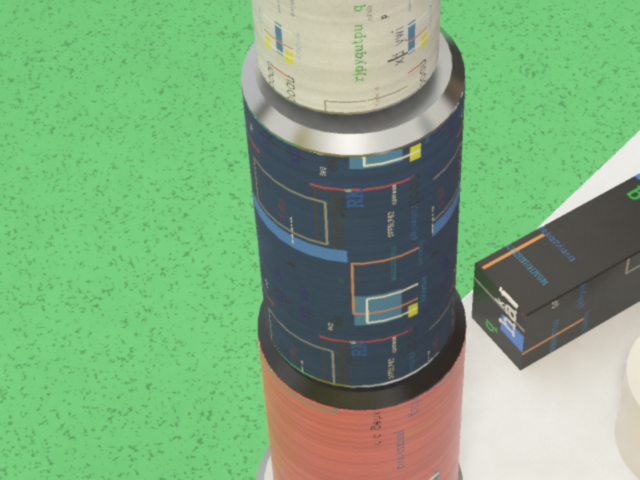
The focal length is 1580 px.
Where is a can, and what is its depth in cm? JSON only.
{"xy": [358, 225], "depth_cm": 46.8}
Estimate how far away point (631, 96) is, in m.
1.84
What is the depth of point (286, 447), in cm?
57.9
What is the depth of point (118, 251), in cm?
171.5
